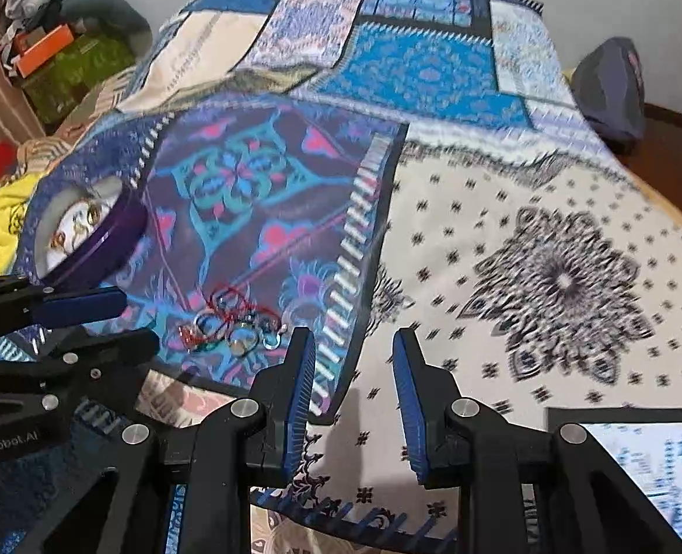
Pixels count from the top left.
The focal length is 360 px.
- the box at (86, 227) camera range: 21.8 cm
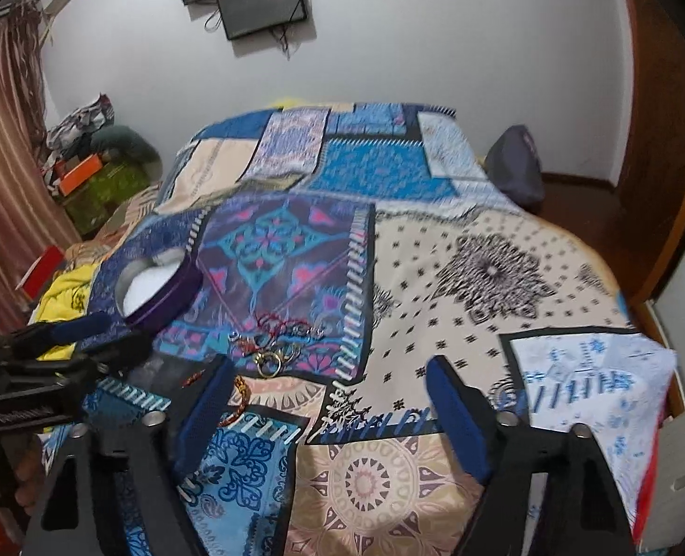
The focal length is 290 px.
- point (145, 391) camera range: 18.9 cm
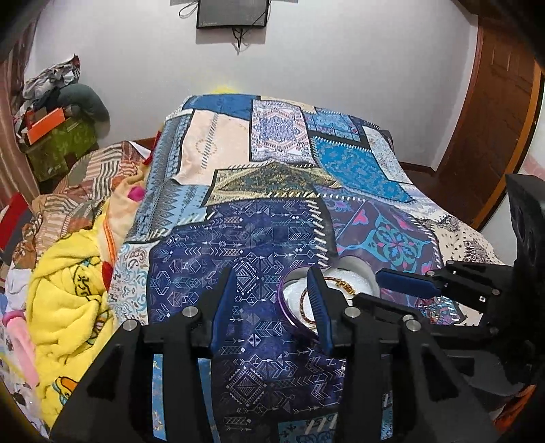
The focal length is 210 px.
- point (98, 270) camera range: 25.2 cm
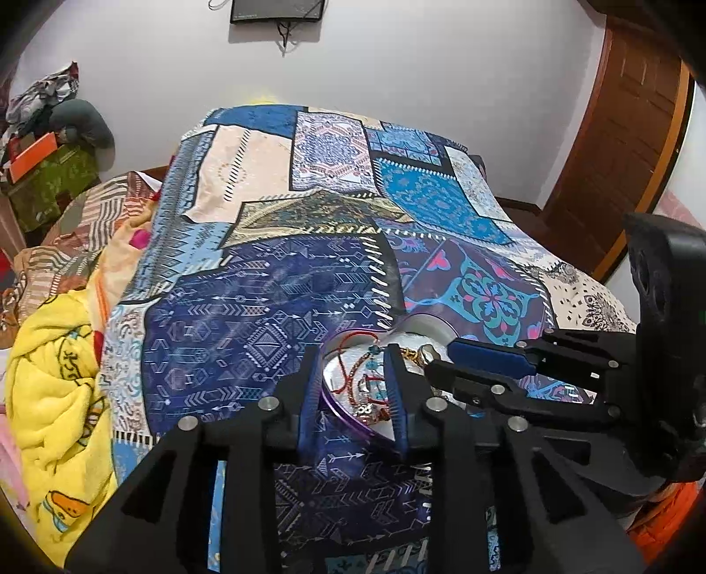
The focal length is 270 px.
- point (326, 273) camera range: 22.1 cm
